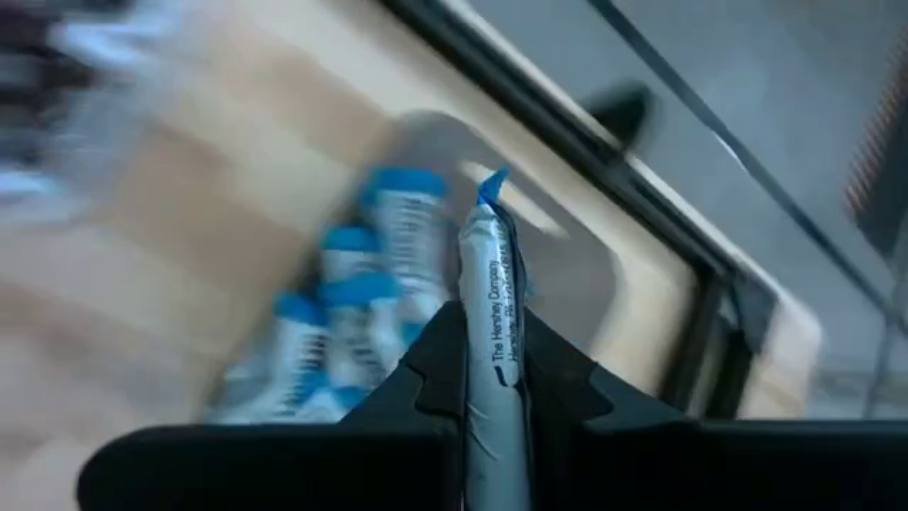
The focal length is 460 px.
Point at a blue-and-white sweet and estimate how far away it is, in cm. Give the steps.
Location: (487, 307)
Opposite edges: (467, 340), (522, 339)
Size in pixels = √((522 - 467)² + (340 - 339)²) = 55 px
True size ≈ 1.0 cm
Distance from the camera = focal length × true size / size in pixels = 460 × 1.0 / 55 = 8.4 cm
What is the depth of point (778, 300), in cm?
38.8
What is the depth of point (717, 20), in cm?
162.0
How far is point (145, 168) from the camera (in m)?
0.220
